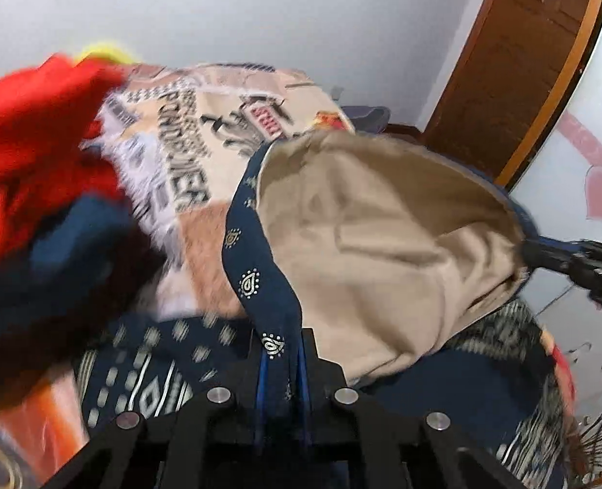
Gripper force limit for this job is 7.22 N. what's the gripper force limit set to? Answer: 7.22 N
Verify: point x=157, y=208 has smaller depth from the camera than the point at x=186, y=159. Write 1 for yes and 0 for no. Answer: 1
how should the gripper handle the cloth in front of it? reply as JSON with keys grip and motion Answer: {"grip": "pinch the fabric edge firmly", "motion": "lift slowly so it doesn't snag on nearby cloth"}
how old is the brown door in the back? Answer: Can't tell the door's age from a photo.
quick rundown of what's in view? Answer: A navy patterned fabric item with a beige lining held open, piles of red, blue and printed cloth, a brown door, a pale wall and dark gripper fingers.
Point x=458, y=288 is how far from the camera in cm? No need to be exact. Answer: 18
